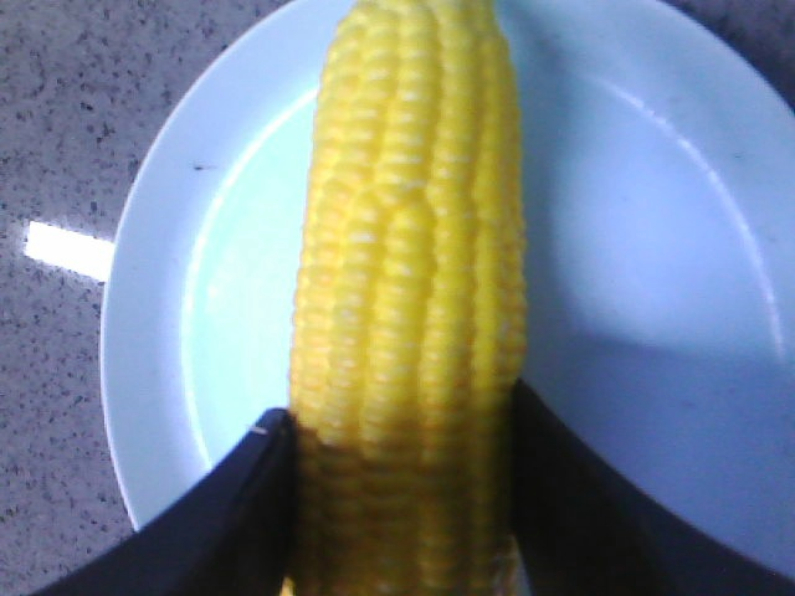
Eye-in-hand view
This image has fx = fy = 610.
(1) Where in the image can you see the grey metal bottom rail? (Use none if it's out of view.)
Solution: none
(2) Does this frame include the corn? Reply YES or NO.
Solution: YES
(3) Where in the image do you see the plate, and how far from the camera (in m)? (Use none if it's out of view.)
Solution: (646,224), 0.13 m
